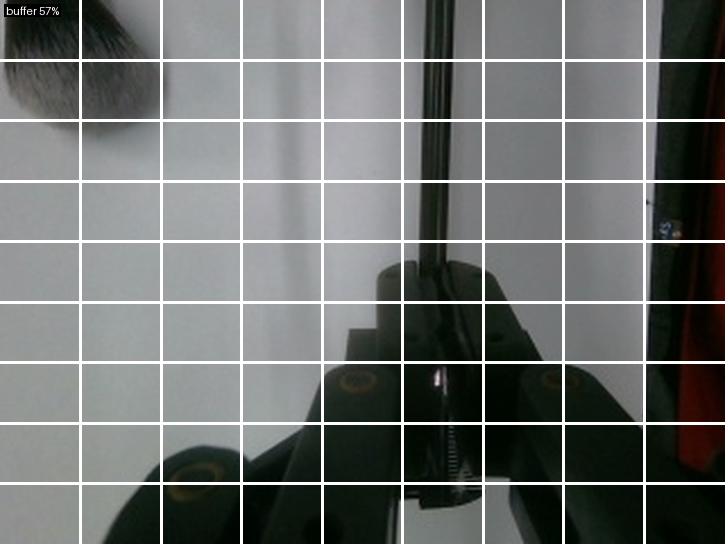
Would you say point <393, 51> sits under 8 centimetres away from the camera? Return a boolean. false
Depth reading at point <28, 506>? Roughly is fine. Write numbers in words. fifteen centimetres
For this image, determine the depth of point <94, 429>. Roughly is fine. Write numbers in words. fifteen centimetres
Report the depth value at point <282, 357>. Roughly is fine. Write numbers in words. fifteen centimetres
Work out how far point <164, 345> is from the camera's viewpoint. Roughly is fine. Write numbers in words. fifteen centimetres
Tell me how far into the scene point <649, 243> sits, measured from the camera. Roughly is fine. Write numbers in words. sixteen centimetres
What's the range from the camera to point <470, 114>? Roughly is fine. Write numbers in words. sixteen centimetres
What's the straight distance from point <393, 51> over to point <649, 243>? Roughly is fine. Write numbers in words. ten centimetres
